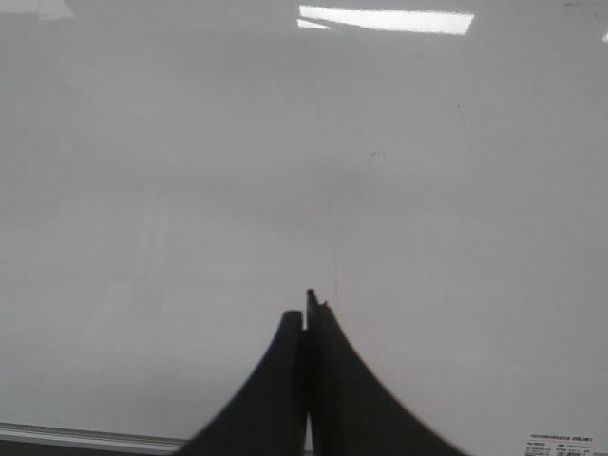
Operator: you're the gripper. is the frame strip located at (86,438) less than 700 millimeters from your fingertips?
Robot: yes
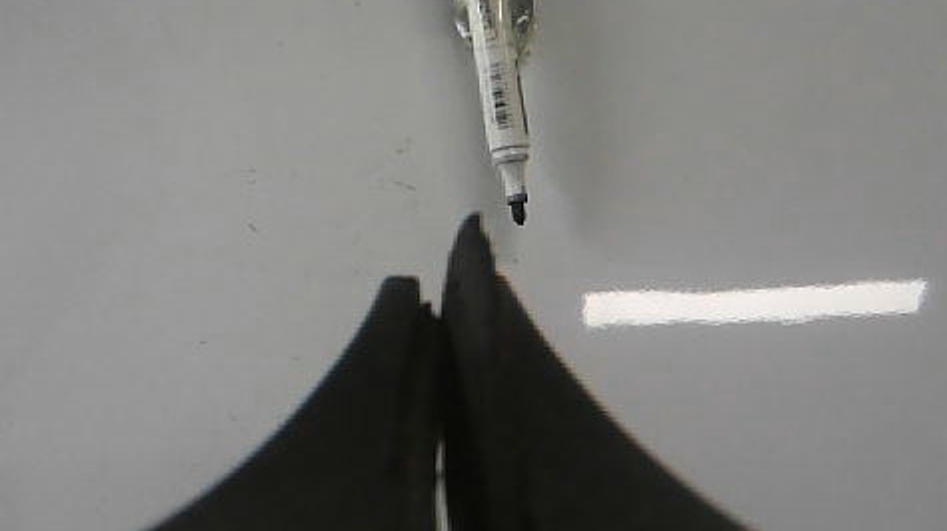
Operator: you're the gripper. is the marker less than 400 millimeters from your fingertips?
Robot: yes
